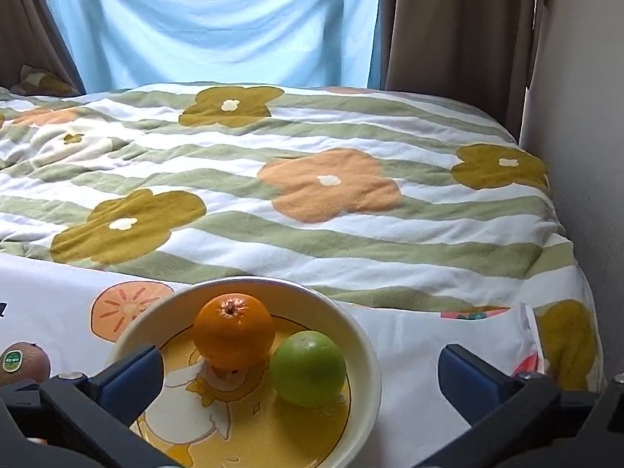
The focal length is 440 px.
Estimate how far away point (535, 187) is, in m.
0.83
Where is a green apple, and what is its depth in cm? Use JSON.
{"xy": [309, 371], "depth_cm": 28.8}
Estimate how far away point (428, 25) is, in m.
1.21
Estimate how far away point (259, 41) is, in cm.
146.8
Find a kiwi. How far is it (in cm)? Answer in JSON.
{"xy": [22, 360], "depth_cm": 29.5}
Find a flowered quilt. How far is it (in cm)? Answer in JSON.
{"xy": [362, 196], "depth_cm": 84.6}
